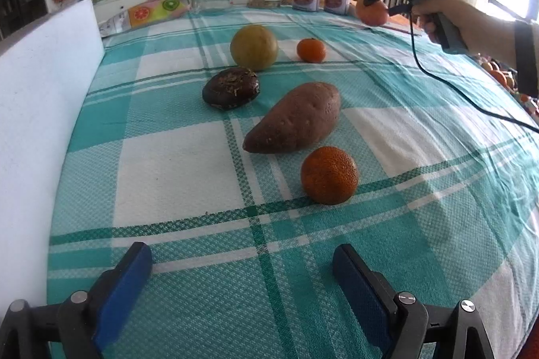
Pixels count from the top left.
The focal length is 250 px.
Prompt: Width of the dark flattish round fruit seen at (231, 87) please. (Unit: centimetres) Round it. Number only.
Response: 5

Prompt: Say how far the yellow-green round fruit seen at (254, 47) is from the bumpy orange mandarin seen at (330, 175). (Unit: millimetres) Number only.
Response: 157

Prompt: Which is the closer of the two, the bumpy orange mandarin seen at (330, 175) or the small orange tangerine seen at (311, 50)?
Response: bumpy orange mandarin

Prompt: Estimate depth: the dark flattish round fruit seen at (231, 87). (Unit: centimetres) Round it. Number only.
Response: 18

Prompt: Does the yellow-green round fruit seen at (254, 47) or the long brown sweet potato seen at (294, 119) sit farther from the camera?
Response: yellow-green round fruit

